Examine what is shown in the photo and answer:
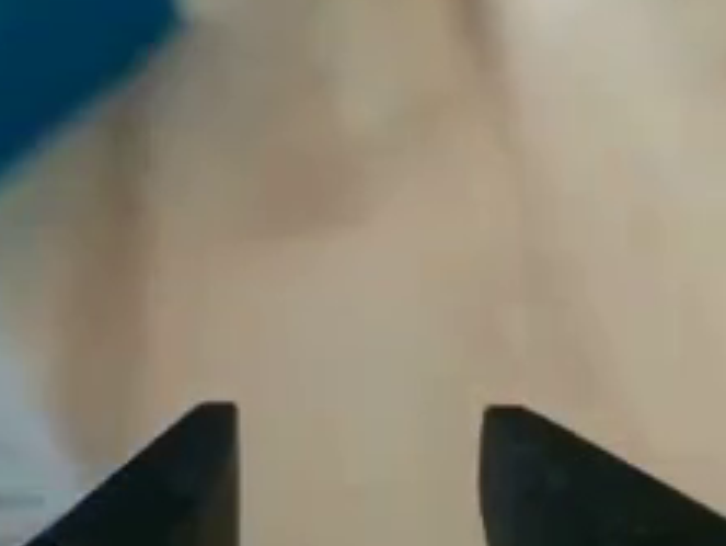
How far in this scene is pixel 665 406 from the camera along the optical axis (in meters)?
0.251

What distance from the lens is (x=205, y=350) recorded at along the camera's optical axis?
0.994 feet

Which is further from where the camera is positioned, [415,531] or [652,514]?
[415,531]

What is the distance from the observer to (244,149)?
0.369 m

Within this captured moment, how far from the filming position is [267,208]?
0.343 metres

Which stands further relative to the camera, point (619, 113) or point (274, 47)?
point (274, 47)

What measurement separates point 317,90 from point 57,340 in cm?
13.2

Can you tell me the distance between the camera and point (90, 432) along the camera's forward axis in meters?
0.291

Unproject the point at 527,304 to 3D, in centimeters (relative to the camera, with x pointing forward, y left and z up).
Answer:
(28.5, -4.2, -0.8)

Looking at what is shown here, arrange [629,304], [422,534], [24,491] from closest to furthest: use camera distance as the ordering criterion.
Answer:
1. [24,491]
2. [422,534]
3. [629,304]

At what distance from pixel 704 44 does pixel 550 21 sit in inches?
2.18

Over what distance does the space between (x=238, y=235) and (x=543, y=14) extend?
0.137 meters

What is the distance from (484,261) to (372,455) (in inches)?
2.70

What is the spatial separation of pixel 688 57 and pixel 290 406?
0.557 ft

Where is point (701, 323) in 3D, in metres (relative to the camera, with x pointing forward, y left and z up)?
(0.266, -0.081, -0.012)

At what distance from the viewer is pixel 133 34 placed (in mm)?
424

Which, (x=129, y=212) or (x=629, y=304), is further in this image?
(x=129, y=212)

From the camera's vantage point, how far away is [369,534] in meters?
0.246

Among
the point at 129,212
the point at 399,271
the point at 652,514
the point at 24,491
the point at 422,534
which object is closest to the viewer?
the point at 652,514

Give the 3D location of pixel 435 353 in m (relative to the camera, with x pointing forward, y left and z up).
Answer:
(0.281, -0.018, -0.021)

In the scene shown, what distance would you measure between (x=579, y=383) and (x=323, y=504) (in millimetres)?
68

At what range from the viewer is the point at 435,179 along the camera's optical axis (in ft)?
1.090

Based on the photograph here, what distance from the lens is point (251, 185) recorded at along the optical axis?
0.354 meters
